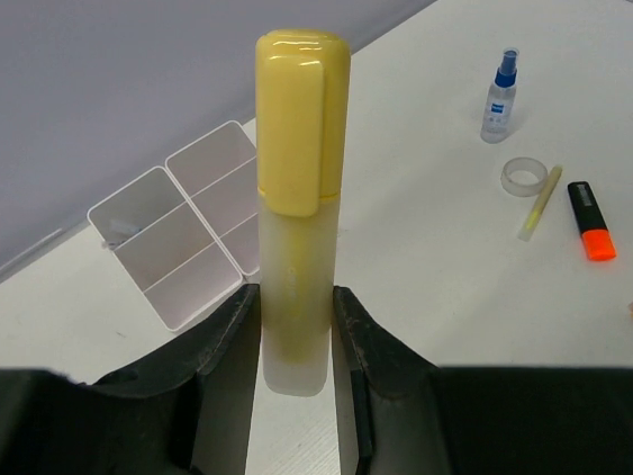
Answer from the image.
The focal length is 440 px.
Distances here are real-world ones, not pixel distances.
The spot at pixel (536, 137) lies at a distance from the spot at pixel (115, 241) of about 0.541 metres.
The direct distance between the spot at pixel (214, 35) and the spot at pixel (114, 33) works out to 0.134 metres.
Looking through the camera, the spot at pixel (214, 35) is about 0.602 metres away.
